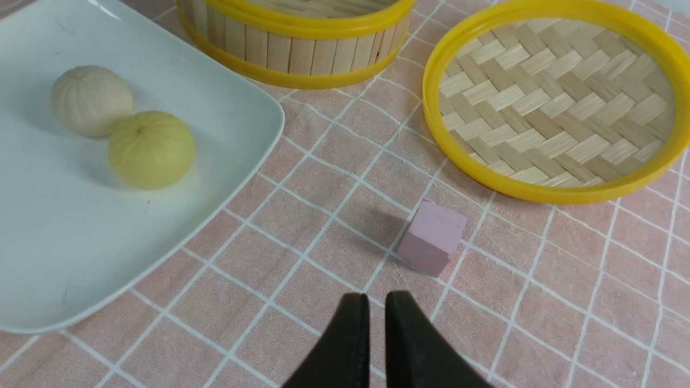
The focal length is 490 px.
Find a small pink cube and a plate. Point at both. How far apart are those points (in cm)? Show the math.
Small pink cube: at (429, 243), depth ≈ 32.1 cm
Plate: at (92, 230), depth ≈ 31.6 cm
Gap across the image ≈ 21.8 cm
Depth gap = 32.1 − 31.6 = 0.5 cm
Distance = √(gap across the image² + depth gap²) = √(21.8² + 0.5²) = 21.8 cm
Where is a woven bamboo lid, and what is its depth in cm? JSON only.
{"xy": [557, 101], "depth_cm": 44.4}
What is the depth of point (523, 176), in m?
0.396
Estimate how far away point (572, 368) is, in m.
0.325
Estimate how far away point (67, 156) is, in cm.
34.4
